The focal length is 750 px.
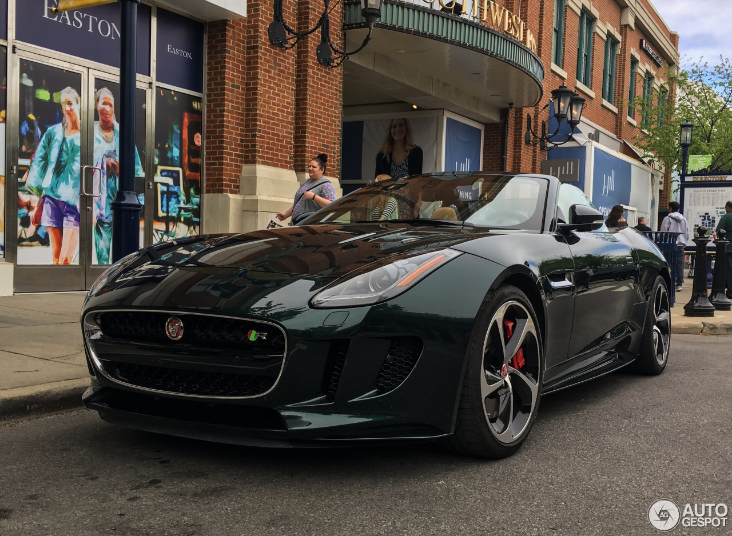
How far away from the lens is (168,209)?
10484mm

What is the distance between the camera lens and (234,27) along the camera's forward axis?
10820 mm

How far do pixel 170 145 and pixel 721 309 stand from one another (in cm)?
848

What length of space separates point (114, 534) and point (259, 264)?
1258 mm

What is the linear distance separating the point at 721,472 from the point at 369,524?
173cm

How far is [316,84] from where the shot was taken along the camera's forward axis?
39.2 feet

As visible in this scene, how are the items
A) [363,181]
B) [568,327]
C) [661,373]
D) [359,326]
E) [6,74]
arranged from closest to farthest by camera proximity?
1. [359,326]
2. [568,327]
3. [661,373]
4. [6,74]
5. [363,181]

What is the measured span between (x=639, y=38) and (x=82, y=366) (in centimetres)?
3002

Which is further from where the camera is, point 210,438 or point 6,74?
point 6,74

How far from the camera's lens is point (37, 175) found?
28.2 feet

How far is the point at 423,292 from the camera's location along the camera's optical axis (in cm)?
302

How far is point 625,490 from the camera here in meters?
3.03

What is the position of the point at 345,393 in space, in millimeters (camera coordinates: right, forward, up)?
(-77, 2859, -477)

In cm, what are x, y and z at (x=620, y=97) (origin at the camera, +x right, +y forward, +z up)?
(933, 2764, 627)

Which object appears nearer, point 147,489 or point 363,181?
point 147,489

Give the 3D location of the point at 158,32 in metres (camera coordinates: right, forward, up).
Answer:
(-2.81, 10.20, 3.19)

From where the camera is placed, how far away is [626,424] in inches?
164

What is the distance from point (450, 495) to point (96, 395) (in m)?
1.57

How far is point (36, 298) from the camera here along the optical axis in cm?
826

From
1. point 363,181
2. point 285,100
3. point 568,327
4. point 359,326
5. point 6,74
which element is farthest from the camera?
point 363,181

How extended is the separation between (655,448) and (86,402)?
8.77ft

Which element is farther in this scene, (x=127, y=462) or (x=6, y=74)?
(x=6, y=74)

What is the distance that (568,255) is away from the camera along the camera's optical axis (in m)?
4.16
